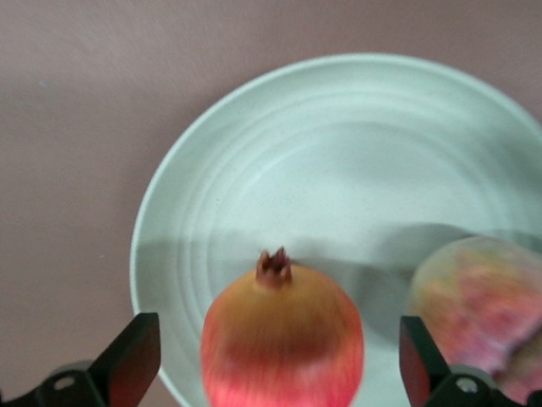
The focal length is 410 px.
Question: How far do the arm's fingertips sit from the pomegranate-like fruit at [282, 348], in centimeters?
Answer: 1.0 cm

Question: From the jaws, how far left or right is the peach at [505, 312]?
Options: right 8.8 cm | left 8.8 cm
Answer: right 8.8 cm

